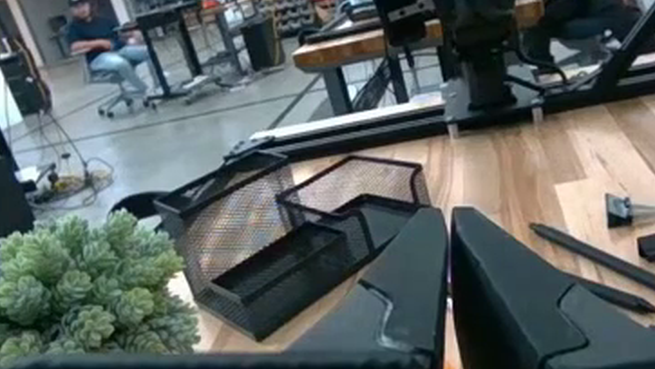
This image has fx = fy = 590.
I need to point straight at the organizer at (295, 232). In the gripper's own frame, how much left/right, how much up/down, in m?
0.107 m left; 0.202 m down
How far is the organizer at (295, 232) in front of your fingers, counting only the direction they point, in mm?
approximately 365 mm
